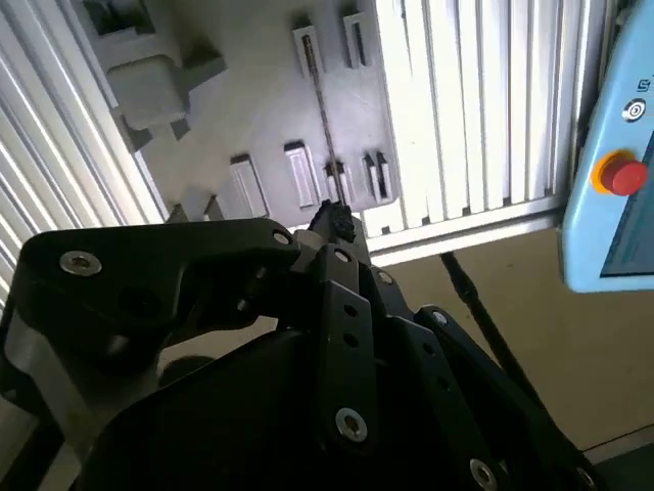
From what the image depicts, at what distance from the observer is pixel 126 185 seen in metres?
0.357

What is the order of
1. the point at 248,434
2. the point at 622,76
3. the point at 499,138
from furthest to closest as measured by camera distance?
the point at 499,138
the point at 622,76
the point at 248,434

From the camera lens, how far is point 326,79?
0.316m

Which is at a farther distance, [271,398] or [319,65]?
[319,65]

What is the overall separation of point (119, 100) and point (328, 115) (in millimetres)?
177

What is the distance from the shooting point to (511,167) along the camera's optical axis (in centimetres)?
37.0

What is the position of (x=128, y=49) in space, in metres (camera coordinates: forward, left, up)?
(0.298, 0.147, 0.145)

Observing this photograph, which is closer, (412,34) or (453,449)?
(453,449)

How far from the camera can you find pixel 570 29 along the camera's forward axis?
0.315 m

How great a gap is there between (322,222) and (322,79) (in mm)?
204

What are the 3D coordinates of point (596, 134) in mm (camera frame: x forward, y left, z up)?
(322, -217, 88)

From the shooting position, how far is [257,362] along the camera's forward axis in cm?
7.5

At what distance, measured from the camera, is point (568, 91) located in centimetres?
33.9

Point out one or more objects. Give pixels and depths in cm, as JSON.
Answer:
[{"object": "pale blue teach pendant", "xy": [618, 214], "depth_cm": 35.5}]

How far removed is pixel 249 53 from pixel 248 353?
0.932ft

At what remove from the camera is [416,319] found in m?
0.112

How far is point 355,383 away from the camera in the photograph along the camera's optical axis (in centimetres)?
7.2

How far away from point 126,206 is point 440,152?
0.289m
